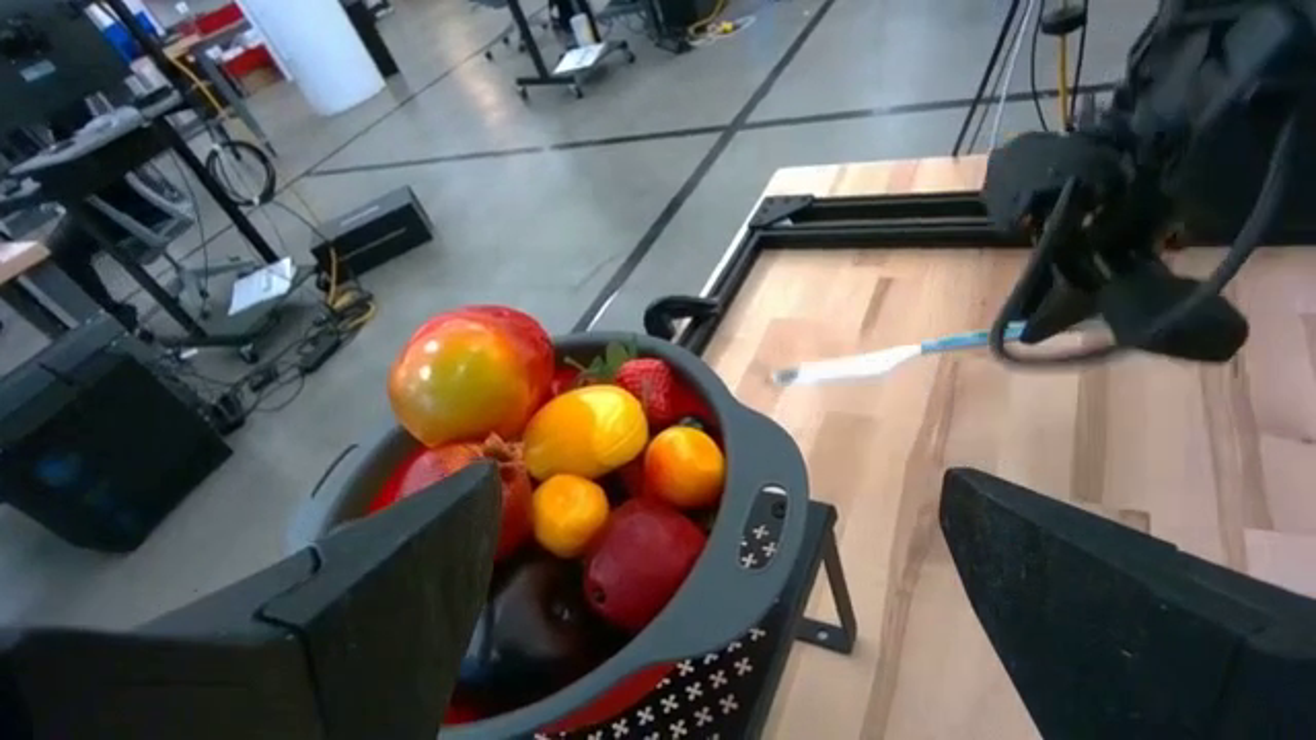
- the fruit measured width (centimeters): 3
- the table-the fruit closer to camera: fruit
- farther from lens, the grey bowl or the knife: knife
